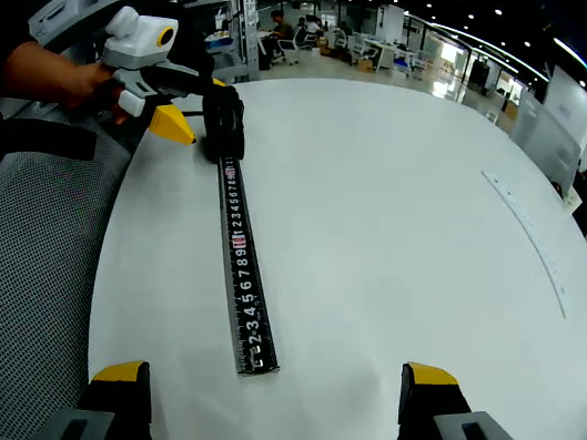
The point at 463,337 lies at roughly 5.7 inches from the camera.
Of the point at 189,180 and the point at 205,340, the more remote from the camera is the point at 189,180.
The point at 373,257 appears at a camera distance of 7.6 inches.
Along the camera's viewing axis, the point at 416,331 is 5.9 inches out.
